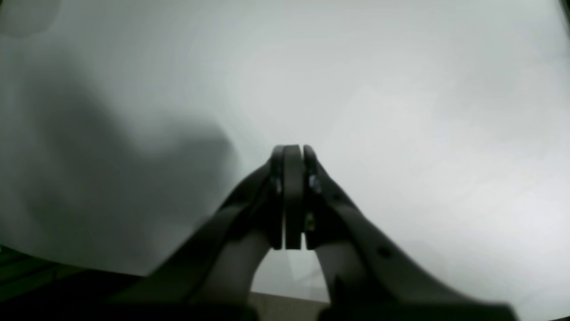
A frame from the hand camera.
<question>distance from camera to the spot at pixel (180, 26)?
Options: 4.5 inches | 8.5 inches</question>
<answer>8.5 inches</answer>
<question>Can you see whether the spot at pixel (22, 87) or the spot at pixel (394, 133) is farther from the camera?
Options: the spot at pixel (394, 133) | the spot at pixel (22, 87)</question>
<answer>the spot at pixel (22, 87)</answer>
<question>The spot at pixel (454, 156) is how far from the camera?
Options: 12.6 inches | 6.6 inches</question>
<answer>6.6 inches</answer>
<question>If you measured straight from the spot at pixel (454, 156) to the spot at pixel (240, 89) with a ruler, what would you get?
Options: 3.5 inches | 6.7 inches | 1.8 inches</question>
<answer>6.7 inches</answer>
<question>So how far away from us is the spot at pixel (505, 292) in this picture?
Options: 2.9 inches | 6.3 inches | 13.9 inches</question>
<answer>6.3 inches</answer>
